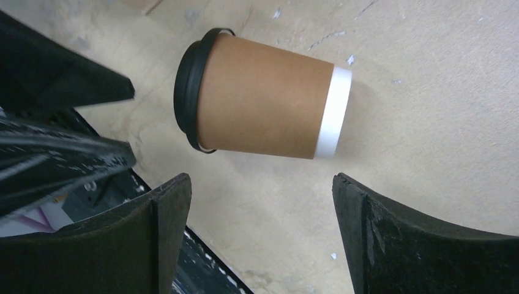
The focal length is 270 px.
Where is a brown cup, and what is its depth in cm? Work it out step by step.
Position in the image: (256, 106)
Edges: (175, 80), (342, 122)
Span in the image = sqrt((342 - 175)**2 + (122 - 80)**2) = 172 px
True span ~ 10.3 cm
Depth = focal length * true span / span in the image = 270 * 10.3 / 172 = 16.2 cm
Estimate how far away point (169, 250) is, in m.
0.114
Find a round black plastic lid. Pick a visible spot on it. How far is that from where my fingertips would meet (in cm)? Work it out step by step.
Where the fingertips would meet: at (261, 178), depth ~ 15.0 cm
Round black plastic lid: at (191, 67), depth ~ 15.8 cm
Forward = object depth - fingertip depth = 15.8 - 15.0 = 0.8 cm
Right of the fingertips ~ -4.2 cm
Down from the fingertips ~ -6.5 cm
Distance = sqrt(forward**2 + right**2 + down**2) = sqrt(0.8**2 + (-4.2)**2 + (-6.5)**2) = 7.8 cm
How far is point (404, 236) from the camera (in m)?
0.074
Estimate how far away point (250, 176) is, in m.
0.253
